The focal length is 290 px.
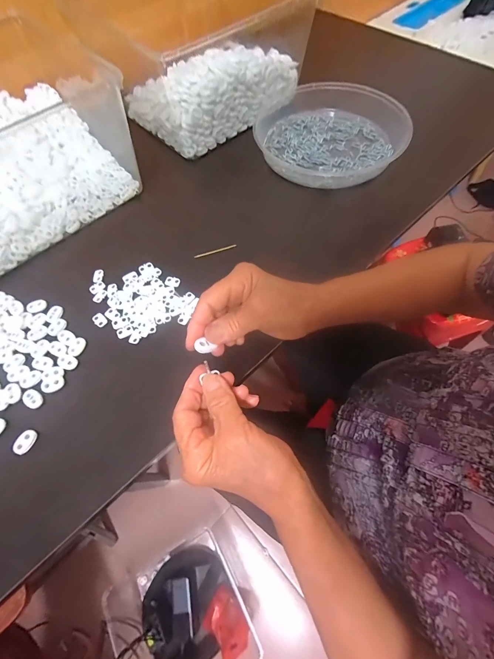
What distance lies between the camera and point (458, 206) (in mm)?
1374

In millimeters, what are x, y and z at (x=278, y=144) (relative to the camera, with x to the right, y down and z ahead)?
(53, -308, 476)

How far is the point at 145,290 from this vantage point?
359 mm

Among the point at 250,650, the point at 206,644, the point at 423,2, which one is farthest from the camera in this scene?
the point at 423,2

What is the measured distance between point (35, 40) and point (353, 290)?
61.7 cm

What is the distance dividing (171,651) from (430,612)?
0.856m

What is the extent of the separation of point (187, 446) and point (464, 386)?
23.3 centimetres

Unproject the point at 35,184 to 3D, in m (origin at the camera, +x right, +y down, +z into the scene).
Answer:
(-0.310, -0.212, 0.417)

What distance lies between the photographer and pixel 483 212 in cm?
137.1

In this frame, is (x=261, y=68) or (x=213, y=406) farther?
(x=261, y=68)

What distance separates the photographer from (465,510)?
0.692 feet

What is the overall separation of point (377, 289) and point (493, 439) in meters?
0.148

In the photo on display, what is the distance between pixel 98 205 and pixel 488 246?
50.2cm

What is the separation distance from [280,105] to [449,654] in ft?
2.301

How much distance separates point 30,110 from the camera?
1.496 ft

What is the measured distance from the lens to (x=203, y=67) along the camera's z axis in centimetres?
42.2

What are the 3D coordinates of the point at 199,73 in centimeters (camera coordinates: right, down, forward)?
(-6.9, -37.8, 42.0)

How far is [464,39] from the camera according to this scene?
0.802 m

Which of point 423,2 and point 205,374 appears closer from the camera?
point 205,374

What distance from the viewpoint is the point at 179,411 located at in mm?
224

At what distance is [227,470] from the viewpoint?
198 mm

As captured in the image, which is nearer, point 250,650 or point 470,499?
point 470,499

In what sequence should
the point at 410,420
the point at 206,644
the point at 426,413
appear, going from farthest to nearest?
the point at 206,644 > the point at 410,420 > the point at 426,413
